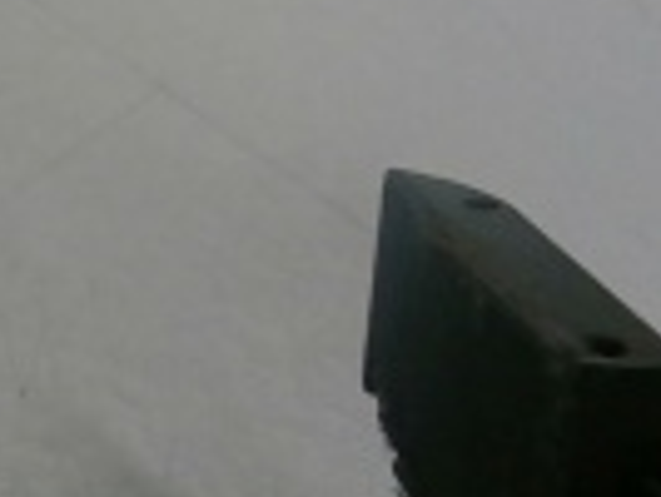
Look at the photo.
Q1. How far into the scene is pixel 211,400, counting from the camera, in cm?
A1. About 14.7 centimeters

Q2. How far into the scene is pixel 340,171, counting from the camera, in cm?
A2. About 17.9 centimeters

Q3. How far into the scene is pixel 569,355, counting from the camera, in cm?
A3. About 7.8 centimeters

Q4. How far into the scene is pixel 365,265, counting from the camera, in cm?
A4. About 16.8 centimeters

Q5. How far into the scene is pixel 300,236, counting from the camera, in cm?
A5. About 16.9 centimeters

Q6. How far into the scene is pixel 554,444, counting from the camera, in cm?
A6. About 7.8 centimeters

